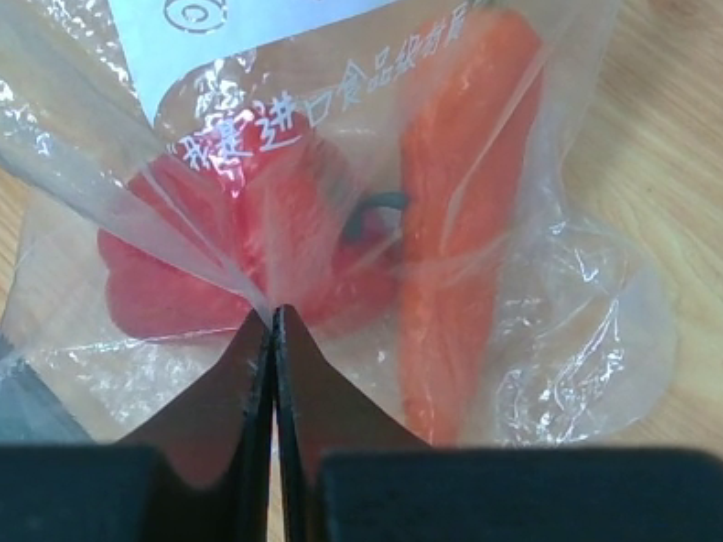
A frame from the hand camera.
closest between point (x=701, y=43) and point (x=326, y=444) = point (x=326, y=444)
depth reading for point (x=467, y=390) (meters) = 0.240
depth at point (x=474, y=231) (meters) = 0.217
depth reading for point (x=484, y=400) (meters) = 0.247
